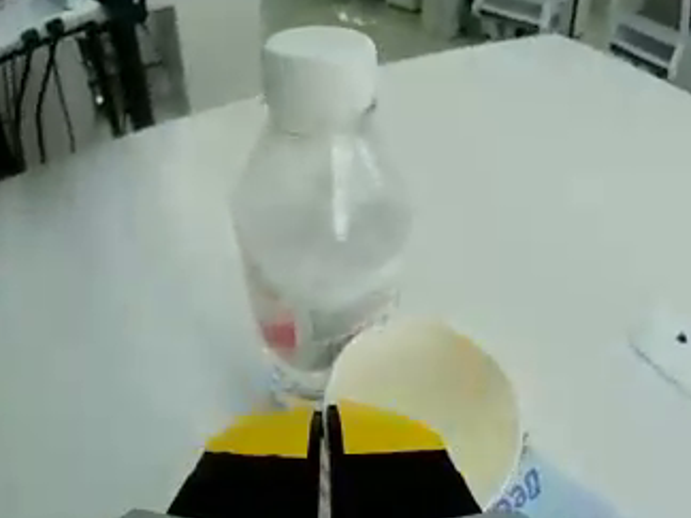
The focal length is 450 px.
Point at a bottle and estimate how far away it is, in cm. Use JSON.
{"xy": [320, 205], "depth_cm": 12.5}
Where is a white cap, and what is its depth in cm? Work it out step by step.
Position in the image: (316, 67)
Opposite edges: (265, 79), (376, 79)
Apparent size = 376 - 265 = 111 px
Real size ~ 2.9 cm
Depth = focal length * real size / apparent size = 450 * 2.9 / 111 = 11.8 cm
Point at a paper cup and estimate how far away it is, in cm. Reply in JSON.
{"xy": [414, 369], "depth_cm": 13.9}
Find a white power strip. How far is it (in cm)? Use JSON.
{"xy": [670, 342], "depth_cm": 21.3}
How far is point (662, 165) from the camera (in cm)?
38.1
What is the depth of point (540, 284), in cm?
26.6
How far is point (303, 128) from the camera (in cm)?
11.9
